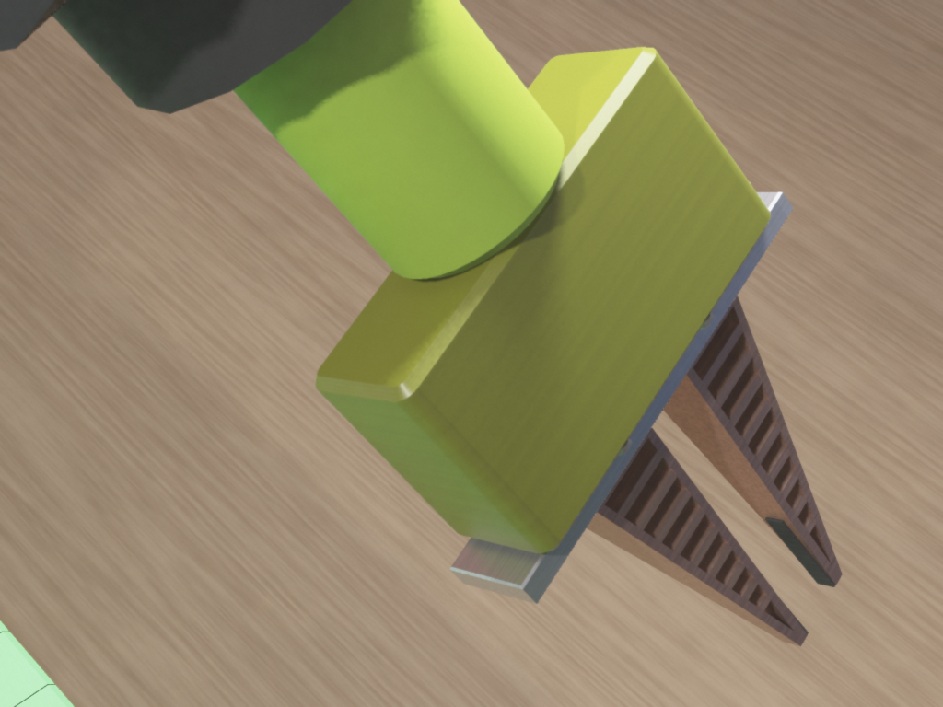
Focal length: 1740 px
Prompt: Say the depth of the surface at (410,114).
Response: Approximately 0.308 metres.

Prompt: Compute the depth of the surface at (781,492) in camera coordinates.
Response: Approximately 0.396 metres.

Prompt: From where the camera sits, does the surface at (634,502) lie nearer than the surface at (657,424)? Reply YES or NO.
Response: YES.

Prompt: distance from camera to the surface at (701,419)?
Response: Approximately 0.382 metres.

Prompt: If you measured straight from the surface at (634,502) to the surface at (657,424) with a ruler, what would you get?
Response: Approximately 1.097 metres.

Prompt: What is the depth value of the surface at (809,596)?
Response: Approximately 1.336 metres.

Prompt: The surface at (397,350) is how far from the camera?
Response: Approximately 0.326 metres.

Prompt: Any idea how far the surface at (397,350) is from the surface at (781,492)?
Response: Approximately 0.114 metres.

